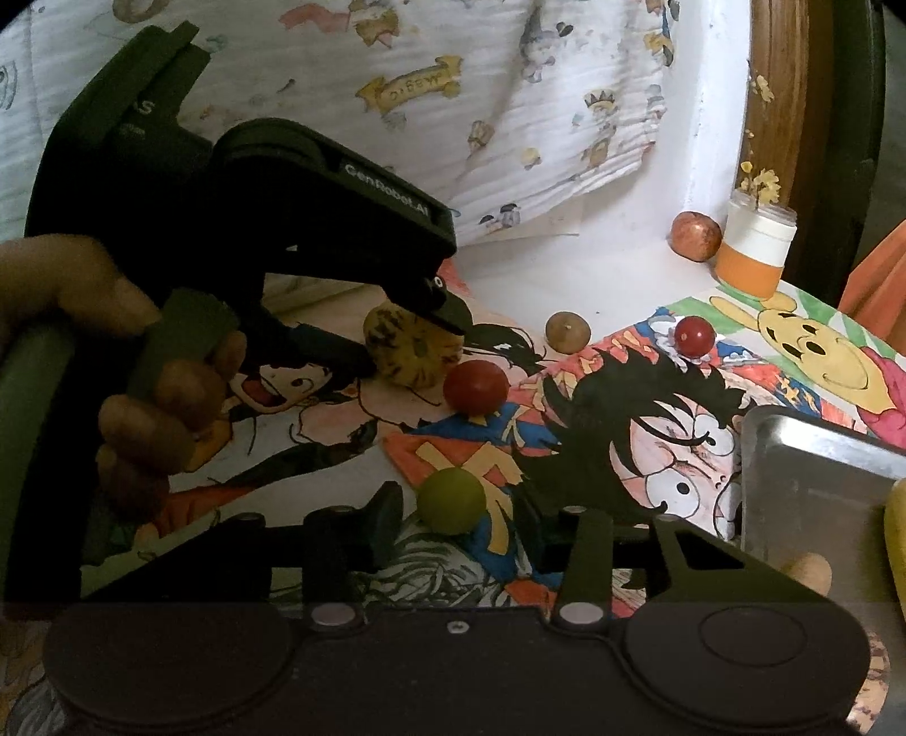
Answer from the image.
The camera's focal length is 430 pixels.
- If a tracker's offset is estimated x minus true x (rightward positive), and it put the estimate on the orange-and-white jar when the truth was the small brown fruit at column 568, row 333, is the offset positive or negative?
- Positive
- Reading the picture like a line of English text, which of the melon or the small red fruit at column 694, row 336 would you reach last?
- The small red fruit
- If an editor dragged the two together until they overlapped, respecting occlusion by depth, which of the small red fruit at column 694, row 336 or the apple would get covered?
- The apple
- Of the small brown fruit at column 568, row 333 or the orange-and-white jar, which one would someone be wrong to call the one on the left in this photo?
- The orange-and-white jar
- Under the convention that brightness falls off with distance from the lens in a depth image, which object shows up more brightly, the small red fruit at column 694, row 336 or the apple?
- The small red fruit
- A point further along the ray from the small red fruit at column 694, row 336 past the melon lies on which side of the melon, right or left?
- Left
